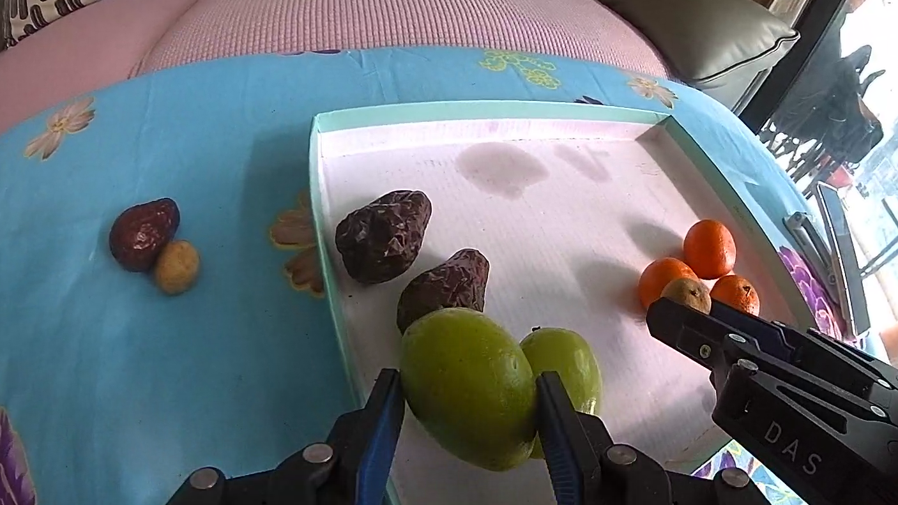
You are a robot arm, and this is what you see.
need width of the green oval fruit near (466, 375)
Approx. 3.7 cm
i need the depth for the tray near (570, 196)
Approx. 23.4 cm
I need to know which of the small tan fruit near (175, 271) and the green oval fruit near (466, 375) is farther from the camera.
The small tan fruit
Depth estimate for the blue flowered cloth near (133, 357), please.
Approx. 12.8 cm
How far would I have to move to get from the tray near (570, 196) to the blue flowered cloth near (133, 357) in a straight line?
Approx. 25.6 cm
